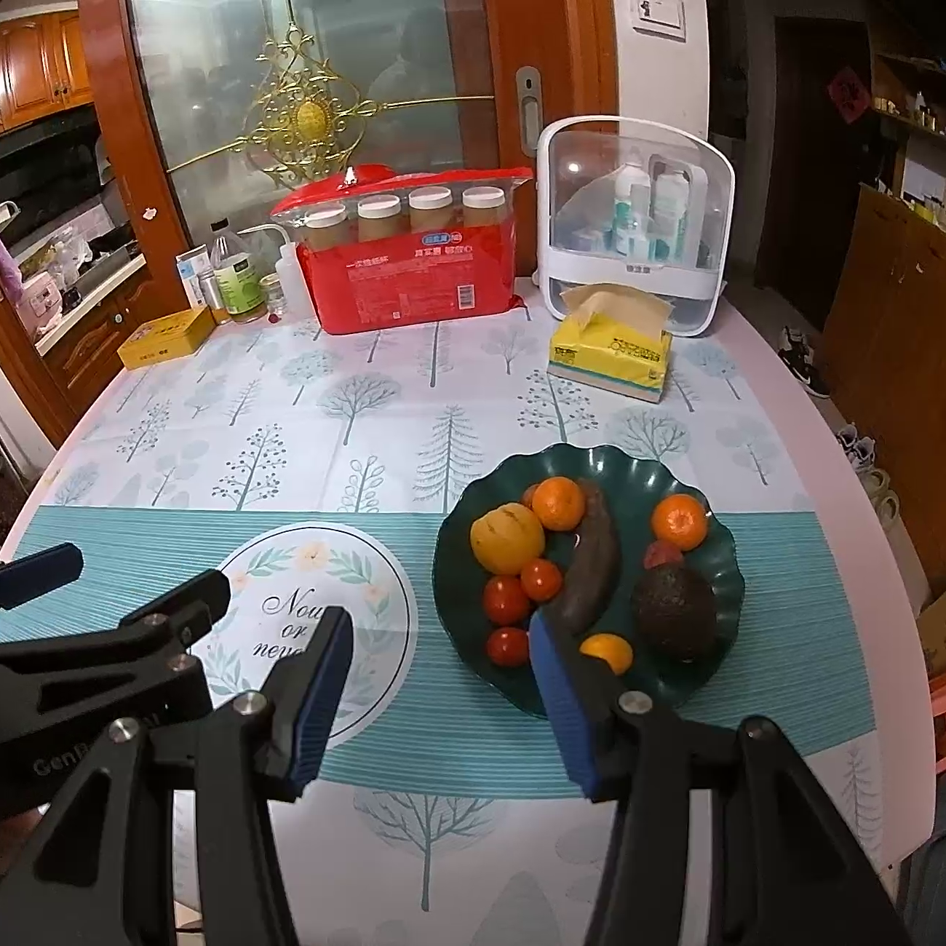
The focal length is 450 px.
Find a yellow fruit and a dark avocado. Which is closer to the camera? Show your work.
Yellow fruit: pixel (506, 537), depth ≈ 30.0 cm
Dark avocado: pixel (674, 610), depth ≈ 24.8 cm
Comparison: 24.8 < 30.0
Answer: dark avocado
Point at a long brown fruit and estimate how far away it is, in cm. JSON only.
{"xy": [590, 575], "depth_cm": 28.7}
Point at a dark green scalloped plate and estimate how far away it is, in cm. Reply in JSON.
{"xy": [592, 463], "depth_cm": 37.2}
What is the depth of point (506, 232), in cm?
49.6
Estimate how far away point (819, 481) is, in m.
0.35
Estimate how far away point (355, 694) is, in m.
0.29
